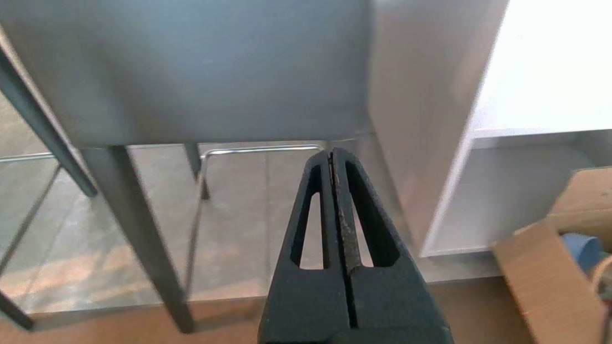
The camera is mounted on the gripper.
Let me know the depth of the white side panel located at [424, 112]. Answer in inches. The white side panel located at [424, 112] sits about 29 in away.
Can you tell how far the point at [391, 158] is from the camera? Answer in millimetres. About 995 mm from the camera.
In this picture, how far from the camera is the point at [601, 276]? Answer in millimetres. I'd say 717 mm.
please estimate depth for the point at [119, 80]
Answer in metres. Approximately 0.38 m.
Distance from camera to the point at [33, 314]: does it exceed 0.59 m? Yes.
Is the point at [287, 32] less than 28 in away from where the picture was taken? Yes.
